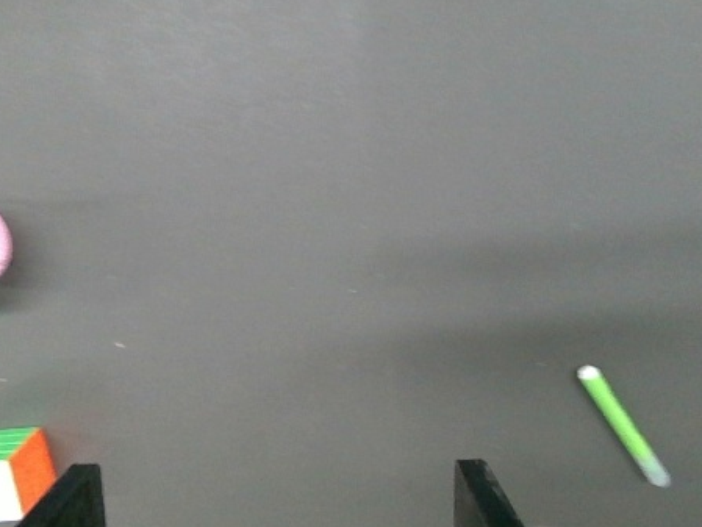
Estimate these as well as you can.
**Question:** Distance of the colour cube located at column 0, row 473 from the lens?
**Answer:** Looks like 20 inches.

**Question:** What is the distance between pixel column 22, row 347 and the colour cube located at column 0, row 473, measured point to point?
**Answer:** ~4 inches

**Question:** From this vantage point, how far off is pixel column 60, row 308?
**Answer:** It's about 21 inches away.

**Question:** What distance separates pixel column 469, row 286 from the camera?
**Answer:** About 20 inches.

**Question:** So how far away from us is pixel column 560, row 265 in this picture?
**Answer:** It's 20 inches away.

**Question:** what's the real distance pixel column 429, row 99 to pixel column 547, row 5
**Answer:** Around 4 inches, point to point.

**Question:** Pixel column 547, row 5 is how far from the camera?
**Answer:** About 18 inches.

**Question:** How far away does pixel column 39, row 311 sit from the point where this was shot?
**Answer:** Its depth is about 21 inches.

